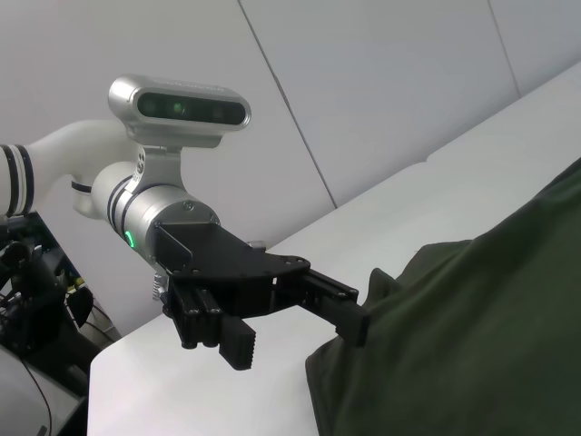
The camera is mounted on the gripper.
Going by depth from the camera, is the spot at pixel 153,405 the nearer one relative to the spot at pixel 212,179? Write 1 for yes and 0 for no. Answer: 1
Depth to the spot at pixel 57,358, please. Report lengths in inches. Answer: 62.8
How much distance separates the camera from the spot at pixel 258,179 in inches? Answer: 34.0
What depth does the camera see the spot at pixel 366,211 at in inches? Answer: 31.7
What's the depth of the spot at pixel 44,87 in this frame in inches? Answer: 29.1
